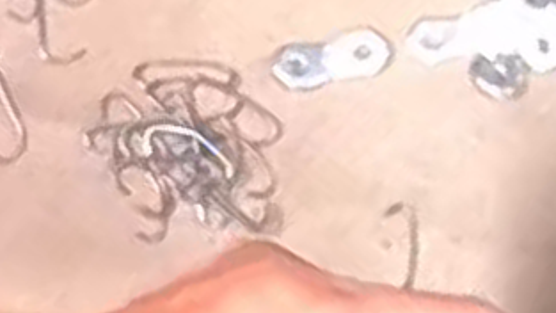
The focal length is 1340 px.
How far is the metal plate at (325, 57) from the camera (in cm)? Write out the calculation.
Edges: (272, 74), (393, 46)
Real span ≈ 4.2 cm
Span in pixels = √((393 − 272)² + (74 − 46)²) = 124 px
Depth = focal length × real span ÷ span in pixels = 1340 × 4.2 ÷ 124 = 45.4 cm
